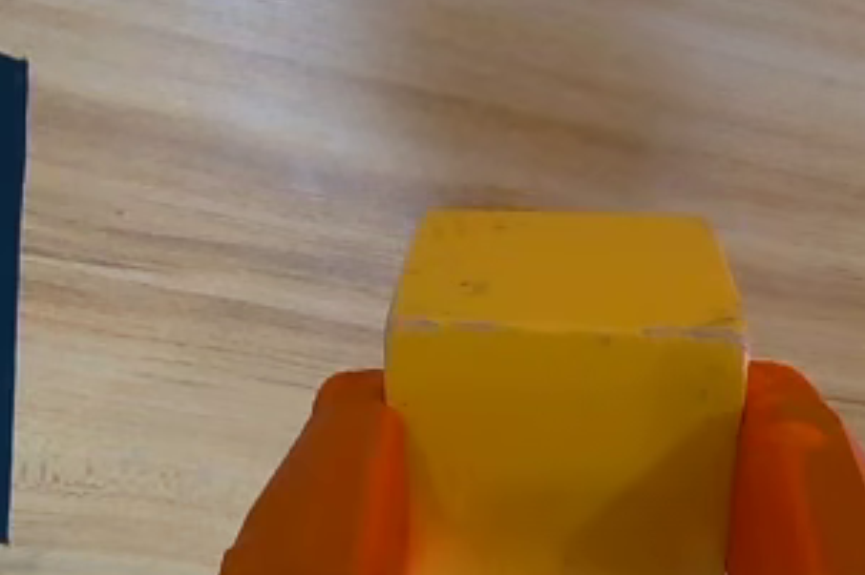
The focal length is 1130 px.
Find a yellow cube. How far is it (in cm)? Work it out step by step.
Location: (565, 350)
Edges: (394, 408), (738, 416)
Size in the image = √((738 - 394)² + (416 - 408)²) = 344 px
Real size ≈ 4.0 cm
Depth = focal length × real size / size in the image = 1130 × 4.0 / 344 = 13.1 cm
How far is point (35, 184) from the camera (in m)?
0.189
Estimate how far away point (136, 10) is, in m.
0.176
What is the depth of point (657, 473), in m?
0.132
